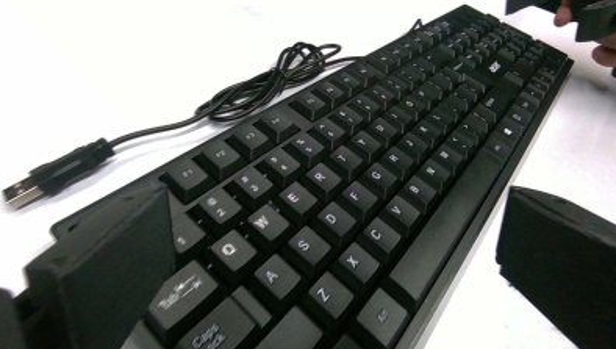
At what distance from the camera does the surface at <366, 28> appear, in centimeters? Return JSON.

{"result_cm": 32.8}

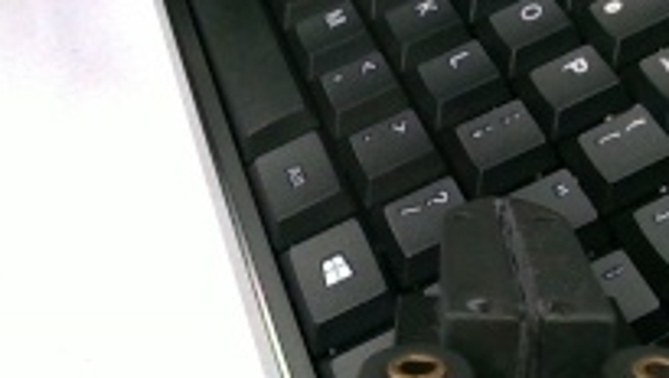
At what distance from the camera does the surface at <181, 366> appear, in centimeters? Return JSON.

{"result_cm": 14.7}

